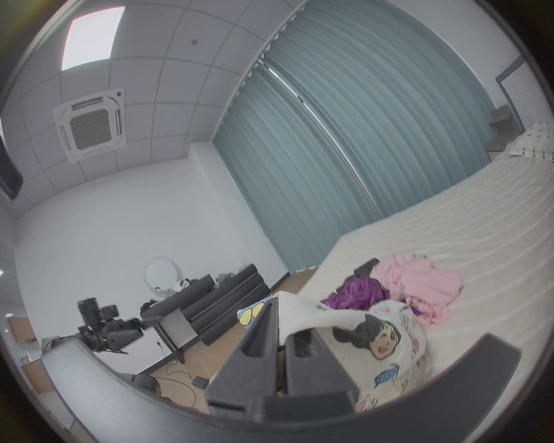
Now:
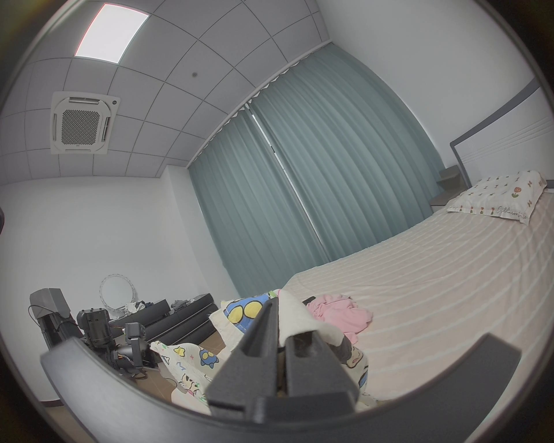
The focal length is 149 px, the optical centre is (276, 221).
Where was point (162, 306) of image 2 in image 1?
[206, 281]
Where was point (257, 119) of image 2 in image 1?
[276, 72]
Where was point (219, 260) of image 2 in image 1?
[259, 229]
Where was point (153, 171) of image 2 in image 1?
[179, 152]
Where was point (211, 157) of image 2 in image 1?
[235, 124]
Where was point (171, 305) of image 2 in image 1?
[216, 279]
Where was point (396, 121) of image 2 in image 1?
[434, 54]
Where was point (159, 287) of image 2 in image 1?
[203, 263]
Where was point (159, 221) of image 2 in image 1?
[193, 199]
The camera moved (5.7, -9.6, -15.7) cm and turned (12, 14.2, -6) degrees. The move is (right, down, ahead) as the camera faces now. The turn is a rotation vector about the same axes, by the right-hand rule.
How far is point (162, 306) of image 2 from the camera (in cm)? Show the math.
In image 1: (206, 281)
Lens distortion: too large to triangulate
Depth by eye ≈ 139.9 cm
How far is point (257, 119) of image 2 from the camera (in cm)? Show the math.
In image 1: (276, 72)
Lens distortion: too large to triangulate
Depth by eye ≈ 183.8 cm
